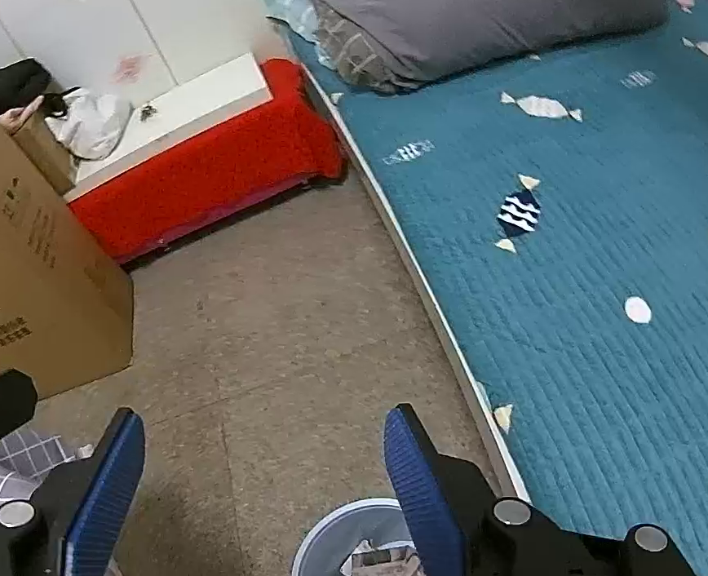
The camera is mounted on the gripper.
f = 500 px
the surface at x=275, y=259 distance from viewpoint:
1.44 meters
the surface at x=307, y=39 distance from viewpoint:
1.29 meters
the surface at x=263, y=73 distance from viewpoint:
1.42 meters
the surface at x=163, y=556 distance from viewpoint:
0.96 meters
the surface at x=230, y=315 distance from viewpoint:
1.35 meters
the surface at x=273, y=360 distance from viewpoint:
1.23 meters
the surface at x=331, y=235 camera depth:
1.44 meters
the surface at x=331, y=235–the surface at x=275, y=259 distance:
0.18 meters
